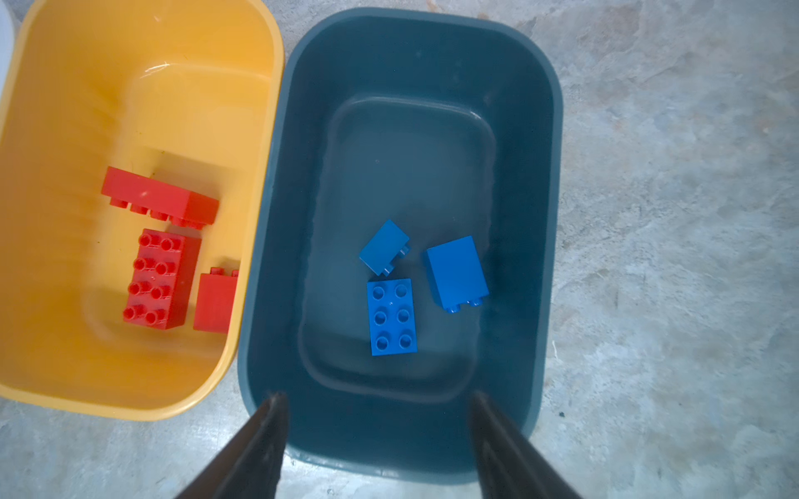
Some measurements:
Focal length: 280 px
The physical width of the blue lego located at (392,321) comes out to 31mm.
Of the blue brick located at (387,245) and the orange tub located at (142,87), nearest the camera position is the blue brick.
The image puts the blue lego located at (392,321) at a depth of 196mm.
